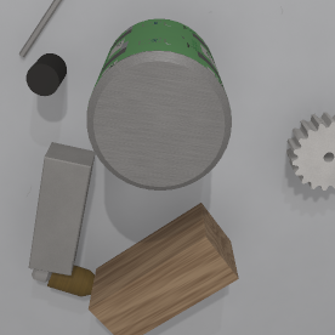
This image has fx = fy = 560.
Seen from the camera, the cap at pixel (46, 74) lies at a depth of 0.354 m.
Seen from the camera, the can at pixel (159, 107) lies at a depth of 0.280 m.
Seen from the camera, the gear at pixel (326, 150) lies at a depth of 0.384 m.
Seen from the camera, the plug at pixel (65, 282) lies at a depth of 0.425 m.
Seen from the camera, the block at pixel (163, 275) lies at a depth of 0.385 m.
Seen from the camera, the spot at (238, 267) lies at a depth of 0.446 m.
